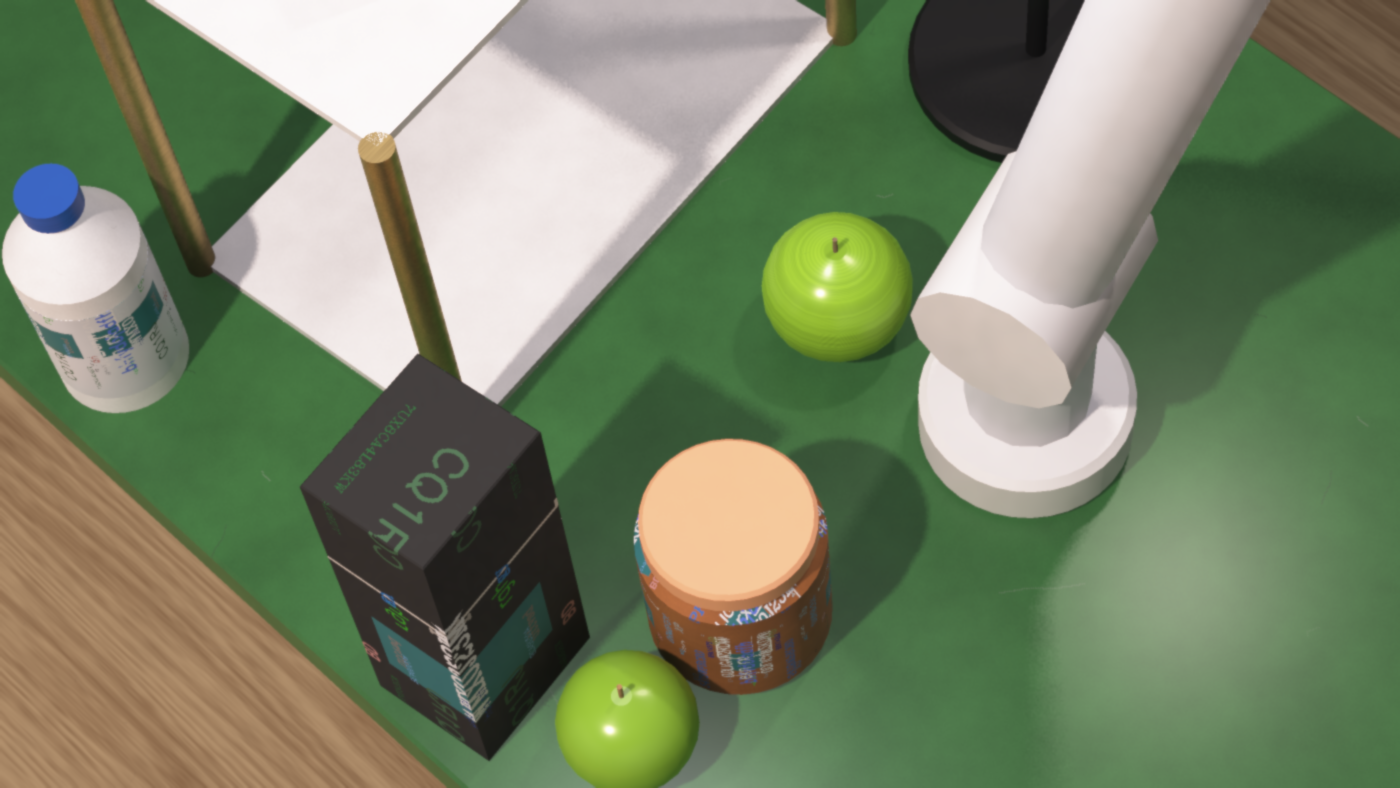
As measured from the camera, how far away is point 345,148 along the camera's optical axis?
60.17 inches

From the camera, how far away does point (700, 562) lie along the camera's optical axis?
1290 millimetres

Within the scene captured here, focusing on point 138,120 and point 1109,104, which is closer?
point 1109,104

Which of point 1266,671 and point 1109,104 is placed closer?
point 1109,104

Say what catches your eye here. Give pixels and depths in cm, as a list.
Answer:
- jar [734,566]: 128.8 cm

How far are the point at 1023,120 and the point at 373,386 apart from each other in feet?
1.17

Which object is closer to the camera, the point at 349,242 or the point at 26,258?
the point at 26,258

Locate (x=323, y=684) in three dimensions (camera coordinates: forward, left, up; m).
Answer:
(2.223, 0.285, -0.220)

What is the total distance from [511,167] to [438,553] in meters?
0.38

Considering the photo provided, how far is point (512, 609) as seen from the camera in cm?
128.7

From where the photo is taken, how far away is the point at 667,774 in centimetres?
131.9

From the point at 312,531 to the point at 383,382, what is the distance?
0.279ft

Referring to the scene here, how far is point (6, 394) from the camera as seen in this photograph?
2.37m

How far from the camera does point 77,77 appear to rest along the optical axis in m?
1.57

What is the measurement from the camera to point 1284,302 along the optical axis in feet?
4.76

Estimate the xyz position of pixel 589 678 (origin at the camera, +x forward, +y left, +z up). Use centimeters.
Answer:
(131.8, 5.0, -12.8)

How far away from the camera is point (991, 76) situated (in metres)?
1.51

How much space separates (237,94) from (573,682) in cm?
41.5
